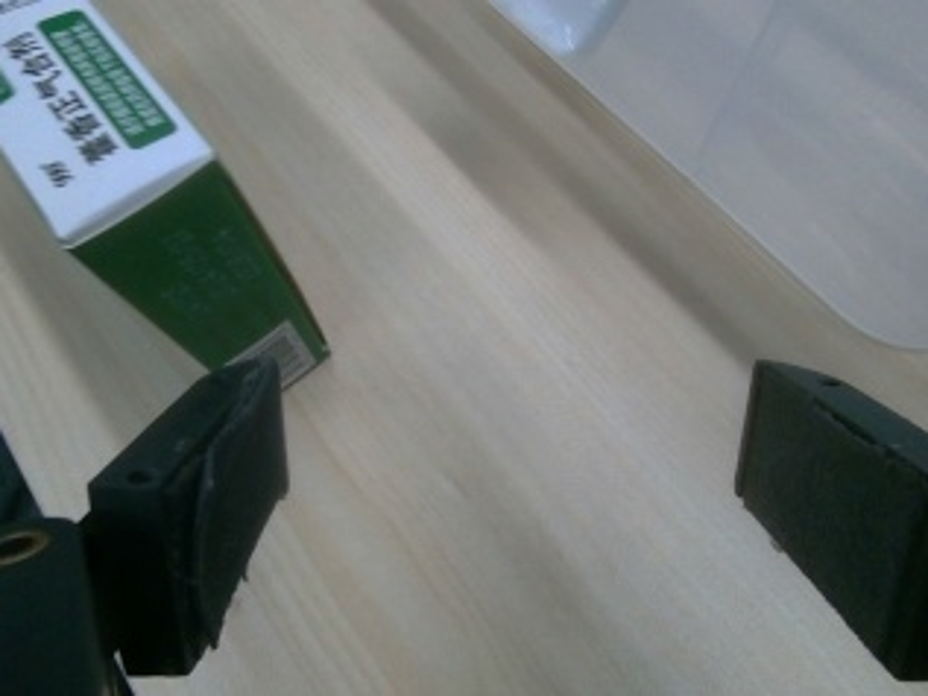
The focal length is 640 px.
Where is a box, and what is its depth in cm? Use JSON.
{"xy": [141, 203], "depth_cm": 9.8}
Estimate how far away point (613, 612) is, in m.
0.16
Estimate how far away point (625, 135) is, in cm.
21.8
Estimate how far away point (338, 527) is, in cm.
16.9
